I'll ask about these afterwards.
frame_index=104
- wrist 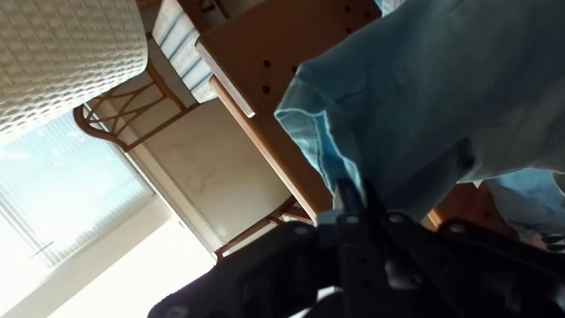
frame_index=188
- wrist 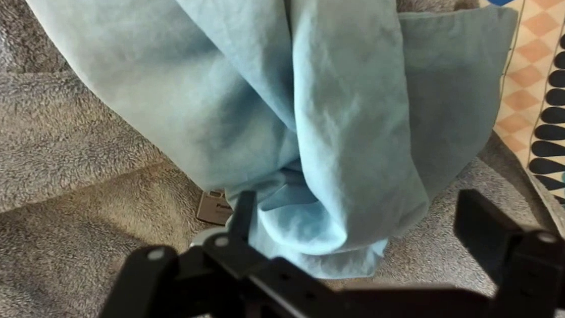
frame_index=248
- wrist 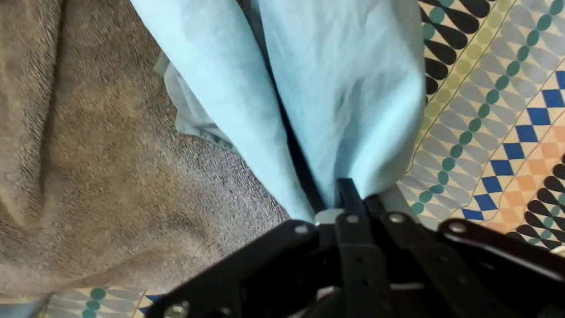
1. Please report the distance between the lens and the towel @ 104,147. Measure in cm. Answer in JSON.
{"result_cm": 34}
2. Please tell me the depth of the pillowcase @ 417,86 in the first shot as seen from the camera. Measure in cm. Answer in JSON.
{"result_cm": 17}
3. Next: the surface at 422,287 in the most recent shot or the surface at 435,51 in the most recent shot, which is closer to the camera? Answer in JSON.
{"result": "surface at 422,287 in the most recent shot"}
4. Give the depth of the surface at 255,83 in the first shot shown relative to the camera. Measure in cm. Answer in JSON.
{"result_cm": 56}
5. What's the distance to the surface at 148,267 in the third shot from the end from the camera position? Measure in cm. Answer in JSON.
{"result_cm": 218}
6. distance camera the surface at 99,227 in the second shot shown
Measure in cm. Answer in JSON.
{"result_cm": 31}
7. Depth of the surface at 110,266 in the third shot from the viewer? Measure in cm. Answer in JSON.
{"result_cm": 39}
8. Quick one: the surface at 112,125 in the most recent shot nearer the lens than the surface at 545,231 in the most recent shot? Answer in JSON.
{"result": true}
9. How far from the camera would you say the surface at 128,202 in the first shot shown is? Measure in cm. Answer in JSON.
{"result_cm": 218}
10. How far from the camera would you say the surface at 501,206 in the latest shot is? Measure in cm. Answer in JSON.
{"result_cm": 49}
